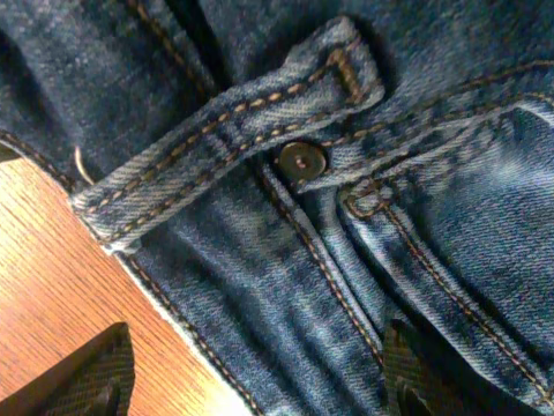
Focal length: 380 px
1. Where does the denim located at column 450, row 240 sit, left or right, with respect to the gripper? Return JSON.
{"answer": "right"}
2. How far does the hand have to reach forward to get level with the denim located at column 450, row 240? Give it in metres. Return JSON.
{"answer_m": 0.017}
